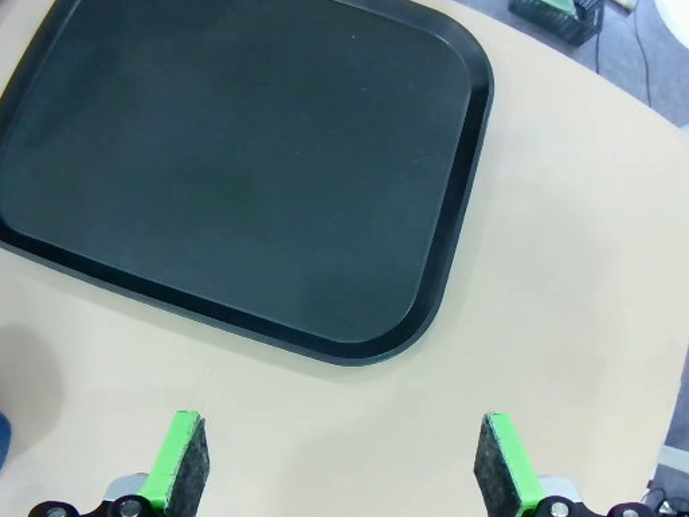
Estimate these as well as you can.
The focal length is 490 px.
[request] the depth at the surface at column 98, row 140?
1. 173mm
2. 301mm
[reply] 2
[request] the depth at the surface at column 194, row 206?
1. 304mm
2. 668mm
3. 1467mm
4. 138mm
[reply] 1
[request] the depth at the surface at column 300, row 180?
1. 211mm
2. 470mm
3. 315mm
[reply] 3
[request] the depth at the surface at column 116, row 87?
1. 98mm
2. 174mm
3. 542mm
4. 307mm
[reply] 4
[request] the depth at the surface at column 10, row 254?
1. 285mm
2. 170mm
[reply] 1
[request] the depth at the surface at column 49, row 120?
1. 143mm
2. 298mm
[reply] 2
